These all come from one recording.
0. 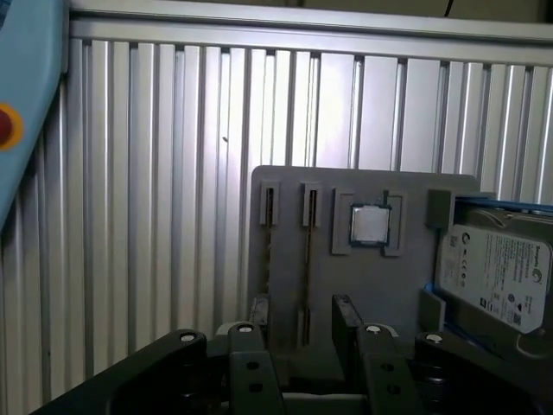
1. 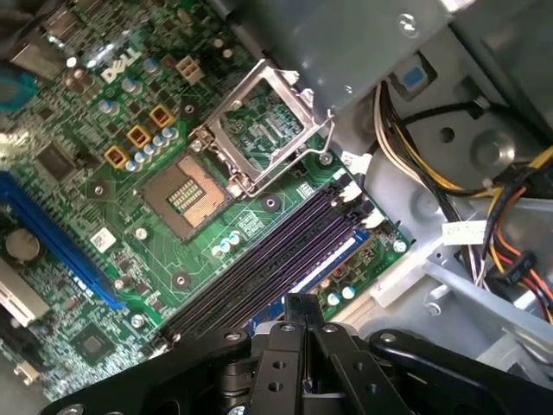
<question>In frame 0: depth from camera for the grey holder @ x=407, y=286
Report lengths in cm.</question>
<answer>31.4 centimeters or so.</answer>
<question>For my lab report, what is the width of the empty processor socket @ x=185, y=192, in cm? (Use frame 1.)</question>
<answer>4.0 centimeters</answer>
